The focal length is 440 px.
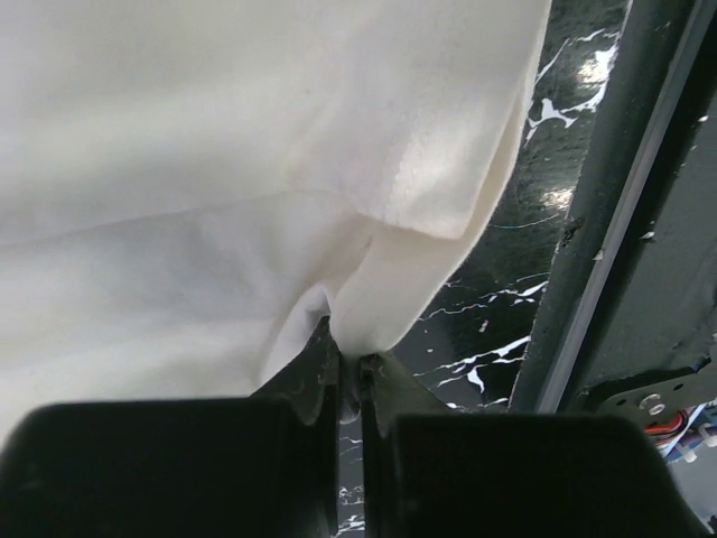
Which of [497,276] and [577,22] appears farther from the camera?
[497,276]

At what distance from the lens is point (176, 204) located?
0.122m

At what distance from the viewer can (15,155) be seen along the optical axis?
0.104 meters

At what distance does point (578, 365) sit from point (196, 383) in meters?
0.203

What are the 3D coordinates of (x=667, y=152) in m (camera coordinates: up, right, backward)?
(0.047, 0.120, -0.169)

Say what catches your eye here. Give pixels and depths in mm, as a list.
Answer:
- dark rail (627, 202): 188 mm
- cream cloth (381, 291): 129 mm

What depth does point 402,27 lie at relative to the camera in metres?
0.107

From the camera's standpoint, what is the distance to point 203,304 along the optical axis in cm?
14.6

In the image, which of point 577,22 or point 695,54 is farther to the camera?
point 695,54

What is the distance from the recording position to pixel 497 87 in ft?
0.391

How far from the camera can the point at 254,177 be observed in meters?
0.121

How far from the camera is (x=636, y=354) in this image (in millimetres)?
243

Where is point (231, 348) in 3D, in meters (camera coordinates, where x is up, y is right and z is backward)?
(-0.027, -0.047, -0.158)

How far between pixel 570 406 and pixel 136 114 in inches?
10.68

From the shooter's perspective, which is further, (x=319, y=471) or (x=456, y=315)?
(x=456, y=315)

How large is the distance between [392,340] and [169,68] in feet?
0.292

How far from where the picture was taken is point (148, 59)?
0.327ft

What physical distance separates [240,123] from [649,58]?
5.73 inches
